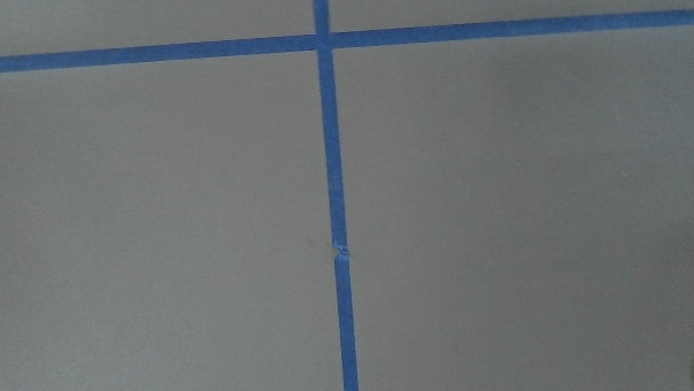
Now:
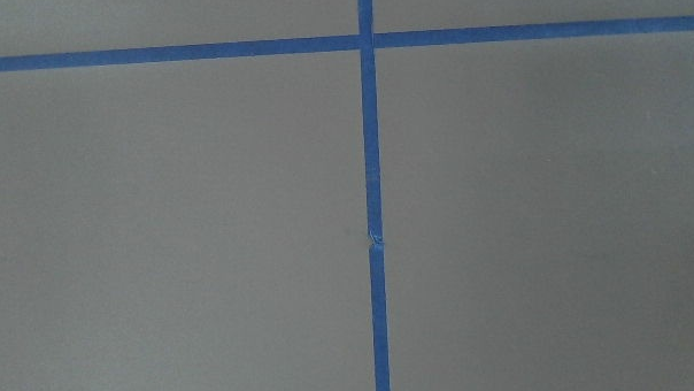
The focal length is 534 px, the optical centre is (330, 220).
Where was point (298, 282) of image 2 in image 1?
[259, 298]
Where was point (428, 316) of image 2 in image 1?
[396, 327]
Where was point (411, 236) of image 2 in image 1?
[377, 245]
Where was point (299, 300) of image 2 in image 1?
[261, 317]
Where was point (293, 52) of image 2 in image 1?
[246, 53]
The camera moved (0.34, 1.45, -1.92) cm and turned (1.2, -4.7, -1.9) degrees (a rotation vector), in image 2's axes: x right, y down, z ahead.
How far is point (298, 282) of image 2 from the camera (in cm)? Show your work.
Same point in image 1: (259, 298)
Lens distortion: small
Without the rotation = (259, 298) rotated by (-1.2, 4.7, 1.9) degrees = (300, 307)
Shift in y = 307 - 282 = 25 px
Pixels from centre = 307 - 220 = 87 px
Depth = (focal length * move down - pixels from centre * move ahead) / shift = (534 * 1.45 - 87 * (-1.92)) / 25 = (774.3 - (-167.04)) / 25 = 941.34 / 25 = 37.7 cm
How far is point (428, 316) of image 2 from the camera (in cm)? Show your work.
Same point in image 1: (396, 327)
Lens distortion: small
Without the rotation = (396, 327) rotated by (-1.2, 4.7, 1.9) degrees = (438, 343)
Shift in y = 343 - 316 = 27 px
Pixels from centre = 343 - 220 = 123 px
Depth = (focal length * move down - pixels from centre * move ahead) / shift = (534 * 1.45 - 123 * (-1.92)) / 27 = (774.3 - (-236.16)) / 27 = 1010.46 / 27 = 37.4 cm
